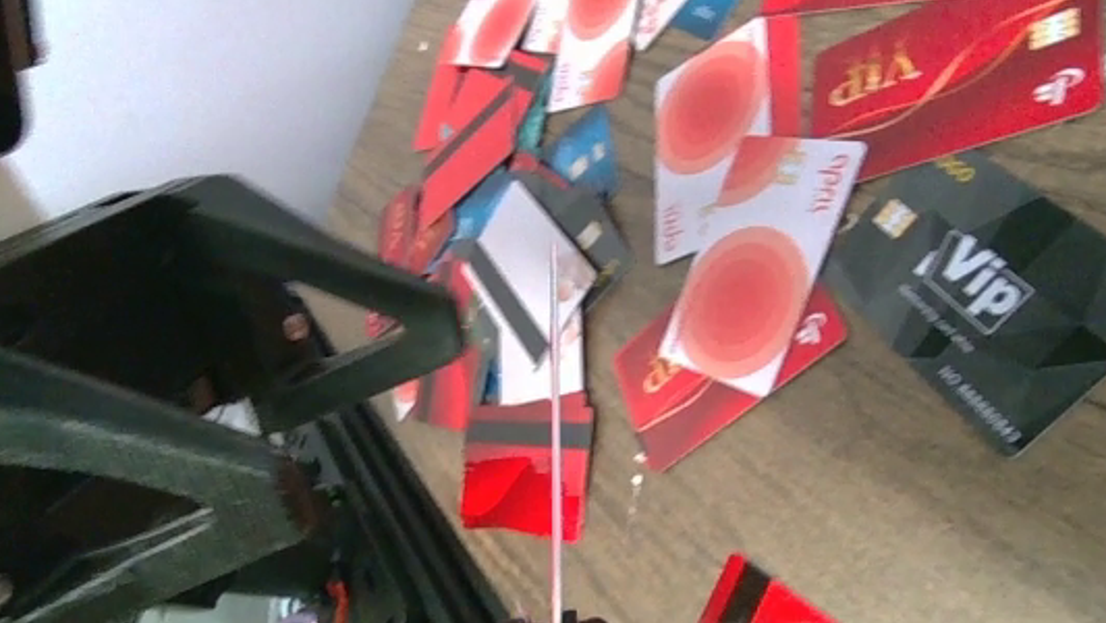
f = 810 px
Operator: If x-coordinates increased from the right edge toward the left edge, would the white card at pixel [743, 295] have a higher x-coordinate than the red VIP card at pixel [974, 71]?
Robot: yes
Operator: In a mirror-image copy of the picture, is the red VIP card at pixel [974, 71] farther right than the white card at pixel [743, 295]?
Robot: no
